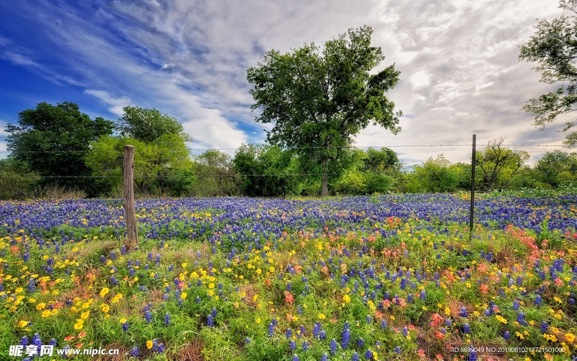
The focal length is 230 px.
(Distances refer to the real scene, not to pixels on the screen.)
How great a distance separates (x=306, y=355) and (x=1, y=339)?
3.40 m

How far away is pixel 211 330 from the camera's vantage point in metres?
2.97

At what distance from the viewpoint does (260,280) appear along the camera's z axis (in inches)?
165

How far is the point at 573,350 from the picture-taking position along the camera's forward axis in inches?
103

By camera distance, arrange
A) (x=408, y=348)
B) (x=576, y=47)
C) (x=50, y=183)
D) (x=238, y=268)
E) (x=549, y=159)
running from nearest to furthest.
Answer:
(x=408, y=348) < (x=238, y=268) < (x=576, y=47) < (x=50, y=183) < (x=549, y=159)

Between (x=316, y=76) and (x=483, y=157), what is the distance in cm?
3176

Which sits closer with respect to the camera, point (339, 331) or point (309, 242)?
point (339, 331)

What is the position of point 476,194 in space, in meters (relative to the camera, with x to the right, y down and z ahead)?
(12.72, 0.93, 15.43)

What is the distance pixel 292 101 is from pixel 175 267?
68.2 feet

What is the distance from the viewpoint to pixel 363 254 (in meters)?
4.93

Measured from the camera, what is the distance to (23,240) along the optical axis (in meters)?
5.80

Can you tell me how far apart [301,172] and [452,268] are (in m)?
20.1

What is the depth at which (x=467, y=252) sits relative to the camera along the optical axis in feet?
16.0

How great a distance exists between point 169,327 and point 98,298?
1.71m

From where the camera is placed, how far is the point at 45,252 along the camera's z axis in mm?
4965

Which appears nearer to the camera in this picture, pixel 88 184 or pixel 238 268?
pixel 238 268

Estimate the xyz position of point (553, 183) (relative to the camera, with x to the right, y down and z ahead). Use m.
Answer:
(43.55, 0.42, 37.44)

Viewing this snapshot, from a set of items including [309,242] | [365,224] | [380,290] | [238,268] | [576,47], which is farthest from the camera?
[576,47]

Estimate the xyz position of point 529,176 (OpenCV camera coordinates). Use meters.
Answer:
(36.13, -0.63, 34.19)

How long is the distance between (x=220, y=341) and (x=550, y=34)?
28024 millimetres

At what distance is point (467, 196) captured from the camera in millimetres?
13391

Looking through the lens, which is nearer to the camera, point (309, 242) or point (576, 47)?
point (309, 242)

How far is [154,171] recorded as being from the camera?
2375cm
